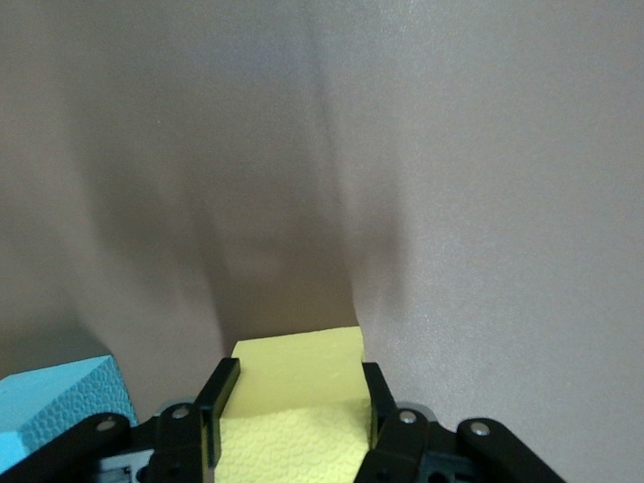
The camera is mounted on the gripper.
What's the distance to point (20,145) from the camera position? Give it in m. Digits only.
0.178
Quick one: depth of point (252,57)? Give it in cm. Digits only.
16.3
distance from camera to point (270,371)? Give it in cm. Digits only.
14.9
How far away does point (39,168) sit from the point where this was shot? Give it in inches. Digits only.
7.1
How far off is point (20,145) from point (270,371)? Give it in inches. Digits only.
6.1
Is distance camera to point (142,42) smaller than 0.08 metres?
No.
